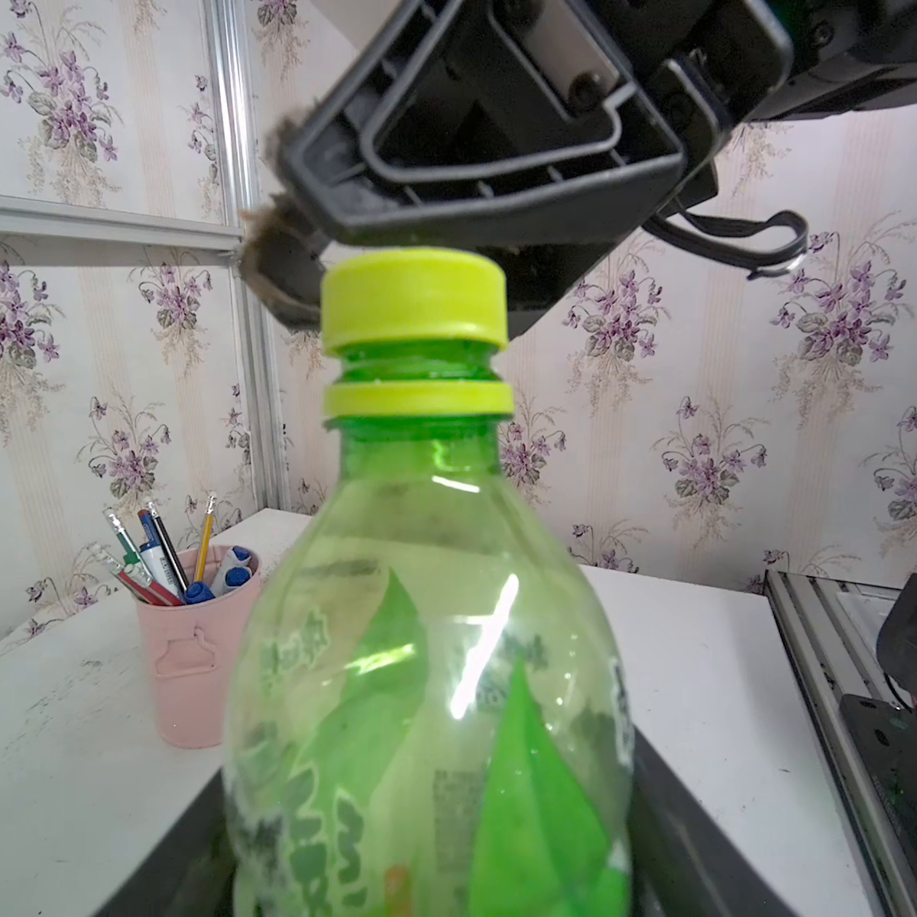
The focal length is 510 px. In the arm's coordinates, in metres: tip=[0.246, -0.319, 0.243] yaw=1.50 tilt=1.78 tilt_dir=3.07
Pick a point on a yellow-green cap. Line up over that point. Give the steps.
Yellow-green cap: pixel (413, 297)
Spot straight below the gripper: (445, 743)
Gap right in the image ≈ -0.004 m
Gap up in the image ≈ -0.005 m (measured in the arm's xy plane; from this camera angle, the point appears above the landing spot)
Image right, in the arm's axes = (cos(yaw), sin(yaw)) = (cos(1.50), sin(1.50)) = (0.071, 0.997)
Image up, in the arm's axes = (-sin(yaw), cos(yaw)) = (-0.997, 0.071)
Move = gap right × image right + gap up × image up = -0.004 × (0.071, 0.997) + (-0.005) × (-0.997, 0.071) = (0.005, -0.004) m
Goal = tip + move = (0.246, -0.319) + (0.005, -0.004) = (0.251, -0.323) m
Length of the move = √(0.005² + (-0.004)²) = 0.006 m
Already lined up (within 0.02 m)? 0.006 < 0.02, so yes
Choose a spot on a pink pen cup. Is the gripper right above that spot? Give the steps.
Pink pen cup: pixel (187, 657)
Spot straight below the gripper: (445, 743)
Gap right in the image ≈ -0.186 m
Gap up in the image ≈ 0.242 m
Image right, in the arm's axes = (cos(yaw), sin(yaw)) = (cos(1.50), sin(1.50)) = (0.071, 0.997)
Image up, in the arm's axes = (-sin(yaw), cos(yaw)) = (-0.997, 0.071)
Move = gap right × image right + gap up × image up = -0.186 × (0.071, 0.997) + 0.242 × (-0.997, 0.071) = (-0.254, -0.168) m
Goal = tip + move = (0.246, -0.319) + (-0.254, -0.168) = (-0.008, -0.487) m
Length of the move = √((-0.254)² + (-0.168)²) = 0.305 m
Lined up (within 0.02 m)? 0.305 ≥ 0.02, so no
